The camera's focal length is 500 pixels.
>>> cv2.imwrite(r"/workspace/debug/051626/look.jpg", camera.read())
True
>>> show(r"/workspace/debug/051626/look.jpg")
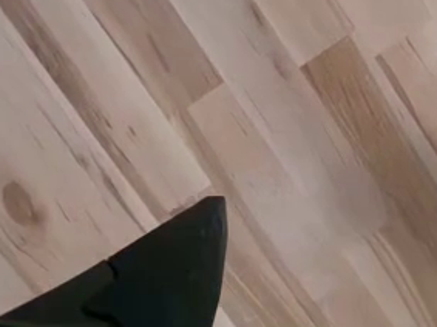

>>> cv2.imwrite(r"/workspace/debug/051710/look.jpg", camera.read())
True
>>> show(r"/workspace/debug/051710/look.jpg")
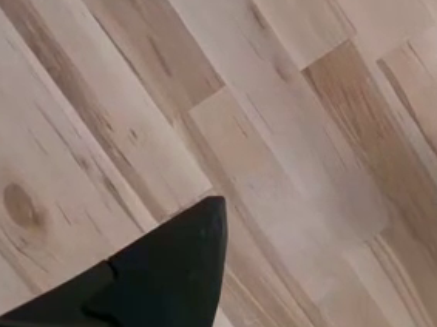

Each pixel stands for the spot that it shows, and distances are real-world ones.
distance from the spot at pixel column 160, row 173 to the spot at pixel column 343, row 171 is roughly 12.0 cm
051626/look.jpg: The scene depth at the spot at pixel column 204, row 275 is 9.1 cm.
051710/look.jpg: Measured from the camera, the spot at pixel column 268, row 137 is 32.5 cm away.
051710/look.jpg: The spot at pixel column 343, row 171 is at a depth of 32.3 cm.
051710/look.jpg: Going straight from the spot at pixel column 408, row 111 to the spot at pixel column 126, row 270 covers 27.7 cm.
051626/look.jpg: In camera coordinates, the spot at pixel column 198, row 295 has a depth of 8.9 cm.
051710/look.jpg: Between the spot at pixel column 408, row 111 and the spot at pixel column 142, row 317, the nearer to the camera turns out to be the spot at pixel column 142, row 317.
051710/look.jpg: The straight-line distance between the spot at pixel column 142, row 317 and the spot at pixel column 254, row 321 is 29.5 cm.
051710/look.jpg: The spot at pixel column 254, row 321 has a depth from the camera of 34.8 cm.
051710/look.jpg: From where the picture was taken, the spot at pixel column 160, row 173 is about 33.7 cm away.
